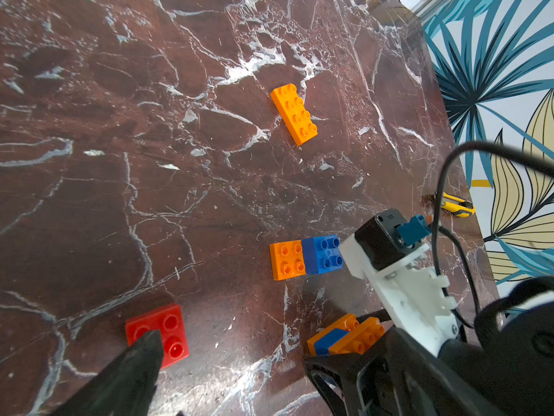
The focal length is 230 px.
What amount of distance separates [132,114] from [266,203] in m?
0.133

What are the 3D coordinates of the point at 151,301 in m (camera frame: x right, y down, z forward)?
(-0.089, 0.062, 0.163)

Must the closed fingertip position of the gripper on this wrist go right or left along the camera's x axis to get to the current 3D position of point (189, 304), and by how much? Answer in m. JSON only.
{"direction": "left", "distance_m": 0.065}

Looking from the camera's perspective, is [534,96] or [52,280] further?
[534,96]

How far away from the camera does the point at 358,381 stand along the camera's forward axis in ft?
0.479

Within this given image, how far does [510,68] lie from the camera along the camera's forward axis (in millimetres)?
507

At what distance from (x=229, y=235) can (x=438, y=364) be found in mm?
163

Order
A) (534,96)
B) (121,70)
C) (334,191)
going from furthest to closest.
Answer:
(534,96) > (334,191) > (121,70)

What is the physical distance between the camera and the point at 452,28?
1.911 feet

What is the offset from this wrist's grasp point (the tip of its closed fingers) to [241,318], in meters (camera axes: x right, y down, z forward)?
(-0.028, 0.037, 0.100)

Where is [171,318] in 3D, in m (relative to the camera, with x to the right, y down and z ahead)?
(-0.068, 0.067, 0.149)

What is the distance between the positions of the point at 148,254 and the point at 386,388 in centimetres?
17.8

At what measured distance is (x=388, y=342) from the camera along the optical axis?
0.094m

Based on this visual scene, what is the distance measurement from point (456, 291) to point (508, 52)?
0.495m

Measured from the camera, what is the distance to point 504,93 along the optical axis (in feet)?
1.699

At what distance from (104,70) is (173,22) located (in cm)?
8.5

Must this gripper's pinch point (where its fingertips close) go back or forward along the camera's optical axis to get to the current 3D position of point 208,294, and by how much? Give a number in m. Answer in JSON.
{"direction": "forward", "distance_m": 0.090}

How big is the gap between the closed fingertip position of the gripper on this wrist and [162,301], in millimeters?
109

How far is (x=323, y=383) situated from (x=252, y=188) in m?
0.174

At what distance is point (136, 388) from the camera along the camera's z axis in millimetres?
79

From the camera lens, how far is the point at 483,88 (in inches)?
21.47

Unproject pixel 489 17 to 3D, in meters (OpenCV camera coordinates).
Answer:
(0.476, -0.400, 0.529)

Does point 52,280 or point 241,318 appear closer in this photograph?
point 52,280

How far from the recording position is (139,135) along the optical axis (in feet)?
0.594

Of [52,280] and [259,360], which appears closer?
[52,280]

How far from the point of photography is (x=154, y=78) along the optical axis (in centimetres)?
19.7

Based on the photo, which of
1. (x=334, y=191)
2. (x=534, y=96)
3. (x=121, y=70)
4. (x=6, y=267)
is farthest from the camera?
(x=534, y=96)
